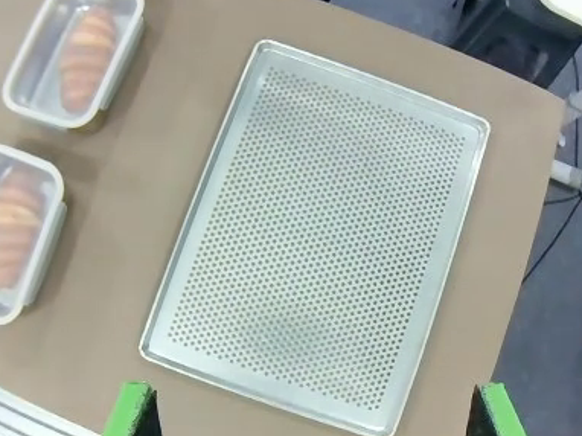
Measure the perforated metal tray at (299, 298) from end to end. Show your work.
Physical size ≈ 41.1 cm
Edge pixels: (262, 401), (377, 78)
Size in the image = √((377 − 262)² + (401 − 78)²) = 343 px
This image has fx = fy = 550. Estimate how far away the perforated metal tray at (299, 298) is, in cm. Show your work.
Distance from the camera = focal length × physical size / size in the image = 550 × 41.1 / 343 = 65.9 cm
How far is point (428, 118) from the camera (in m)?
0.66
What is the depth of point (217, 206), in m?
0.63
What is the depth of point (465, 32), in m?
1.41
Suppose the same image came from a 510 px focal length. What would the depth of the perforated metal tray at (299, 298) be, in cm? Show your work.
Distance from the camera = focal length × physical size / size in the image = 510 × 41.1 / 343 = 61.1 cm
